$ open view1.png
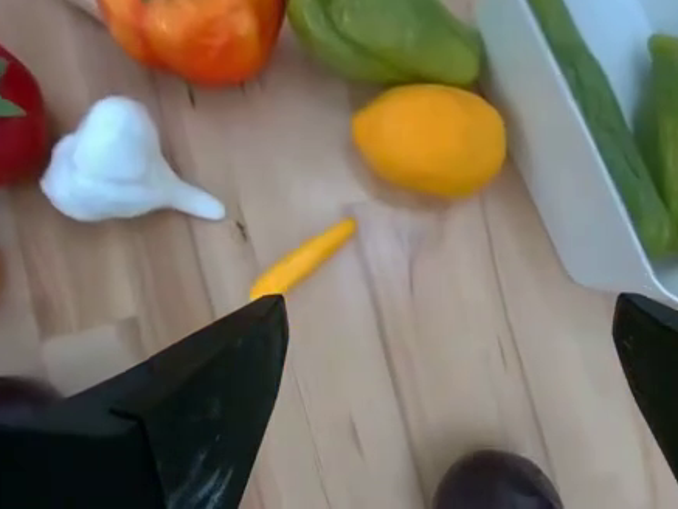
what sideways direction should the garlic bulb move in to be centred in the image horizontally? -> right
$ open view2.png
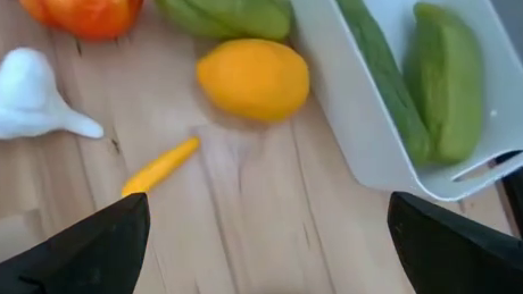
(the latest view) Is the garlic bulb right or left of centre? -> left
